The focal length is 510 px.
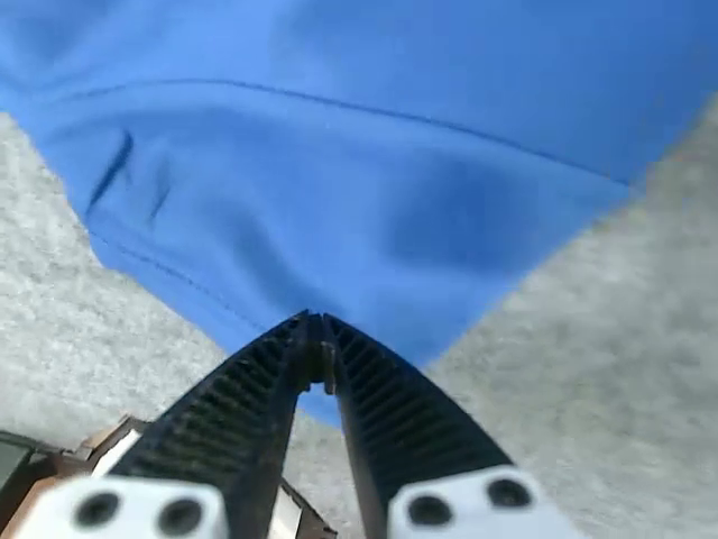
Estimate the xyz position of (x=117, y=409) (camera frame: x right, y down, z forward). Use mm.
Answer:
(-106, 65, 230)

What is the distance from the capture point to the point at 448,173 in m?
0.123

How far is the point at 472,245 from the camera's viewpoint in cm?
13.5

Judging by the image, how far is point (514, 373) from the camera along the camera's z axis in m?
0.168

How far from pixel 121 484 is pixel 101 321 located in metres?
0.123

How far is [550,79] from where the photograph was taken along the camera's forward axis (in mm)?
103

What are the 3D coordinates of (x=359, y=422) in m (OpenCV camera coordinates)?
(0.001, 0.030, 0.097)

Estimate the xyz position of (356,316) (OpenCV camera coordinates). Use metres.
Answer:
(0.001, 0.016, 0.159)

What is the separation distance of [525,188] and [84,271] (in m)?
0.138

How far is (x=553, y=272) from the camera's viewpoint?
0.137m

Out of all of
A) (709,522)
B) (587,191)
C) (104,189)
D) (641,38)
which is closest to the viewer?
(641,38)

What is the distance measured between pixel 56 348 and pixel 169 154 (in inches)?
4.50

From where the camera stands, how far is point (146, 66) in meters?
0.120

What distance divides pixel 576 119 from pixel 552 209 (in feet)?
0.077

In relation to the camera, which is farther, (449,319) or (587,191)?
(449,319)

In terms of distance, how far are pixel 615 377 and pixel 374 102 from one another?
0.381 feet

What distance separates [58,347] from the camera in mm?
202

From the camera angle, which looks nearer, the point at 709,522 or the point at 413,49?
the point at 413,49

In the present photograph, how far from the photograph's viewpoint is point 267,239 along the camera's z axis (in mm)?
148

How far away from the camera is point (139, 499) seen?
7.4 cm

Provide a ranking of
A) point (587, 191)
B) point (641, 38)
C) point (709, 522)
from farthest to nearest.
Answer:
1. point (709, 522)
2. point (587, 191)
3. point (641, 38)

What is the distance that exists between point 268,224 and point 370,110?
0.046 metres

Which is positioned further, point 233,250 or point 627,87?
point 233,250
